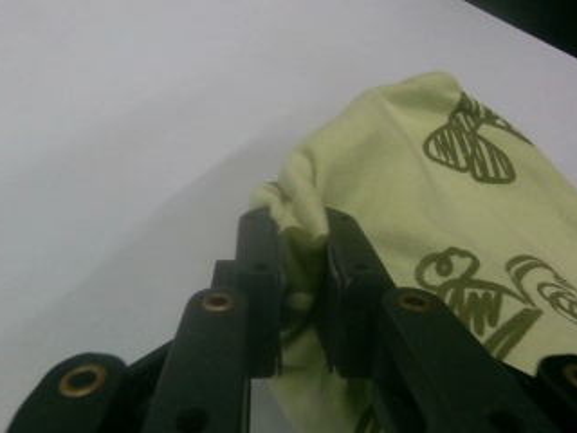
[request] Please report the distance between the lens and the point at 347,278. Use centimetres. Format: JSON
[reply] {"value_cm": 8.0}
[request] Please report the distance between the lens and the point at 190,26. Use centimetres. Format: JSON
[reply] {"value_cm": 23.9}
[request] Please report the distance between the lens and the point at 541,235. Use centimetres. Format: JSON
[reply] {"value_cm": 20.8}
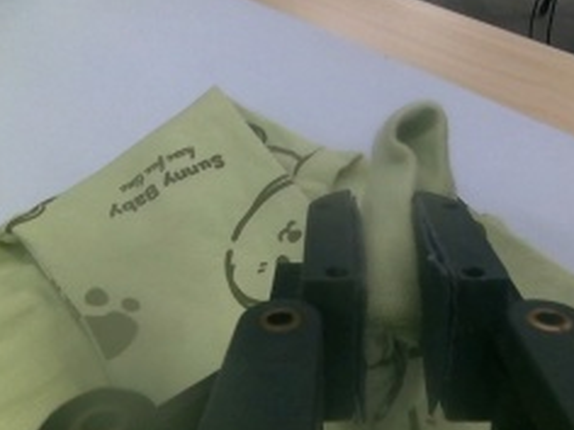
[request] Please report the distance between the lens and the point at 302,185. Use centimetres. Format: JSON
[reply] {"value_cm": 21.8}
[request] Please report the distance between the lens and the point at 15,3. Use centimetres. Format: JSON
[reply] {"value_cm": 34.9}
[request] Please report the distance between the lens and the point at 246,6. Use centimetres. Format: JSON
[reply] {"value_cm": 33.4}
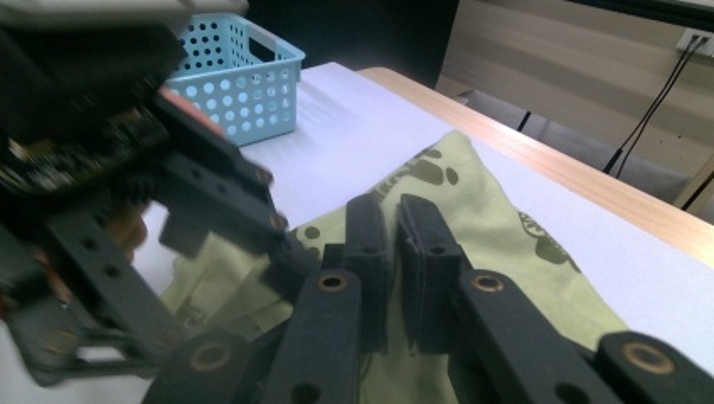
[request] Please report the distance between the lens and the point at 88,49. Use centimetres. Format: JSON
[reply] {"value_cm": 9.2}
[request] Please report the distance between the lens and the point at 468,27. Use centimetres. Format: JSON
[reply] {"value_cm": 145.0}
[request] Please report the distance between the lens and the point at 625,71. Use centimetres. Format: JSON
[reply] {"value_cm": 113.3}
